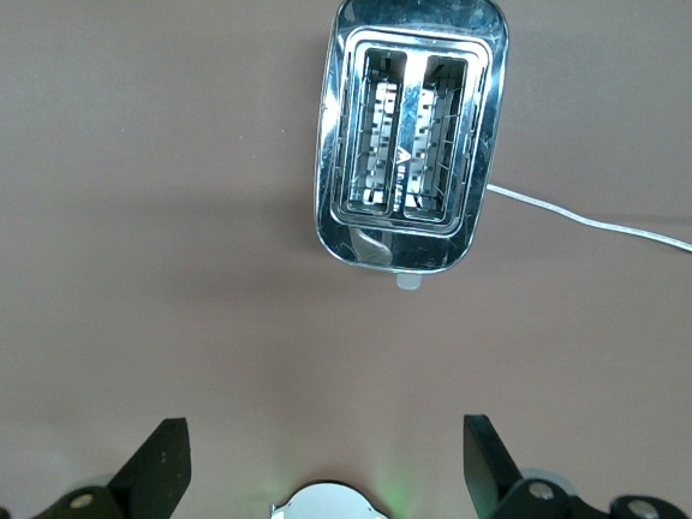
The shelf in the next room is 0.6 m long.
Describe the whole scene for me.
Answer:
A shiny metal toaster sits on a plain grey-brown surface, with a pale cord running off to the right. Two dark gripper fingers reach in from the bottom corners, and a white rounded shape sits between them at the bottom edge.
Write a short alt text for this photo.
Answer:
A shiny toaster with a pale cord on a plain surface, seen from above by a gripper's camera.
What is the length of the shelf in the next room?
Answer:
The shelf in the next room is 0.6 m long.
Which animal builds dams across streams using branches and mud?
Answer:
Beavers build dams from branches and mud.
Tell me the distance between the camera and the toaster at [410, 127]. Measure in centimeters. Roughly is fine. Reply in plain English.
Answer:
It's about 40 cm away.
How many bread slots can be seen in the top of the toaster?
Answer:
The toaster has two bread slots.
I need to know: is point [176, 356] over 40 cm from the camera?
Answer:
Yes
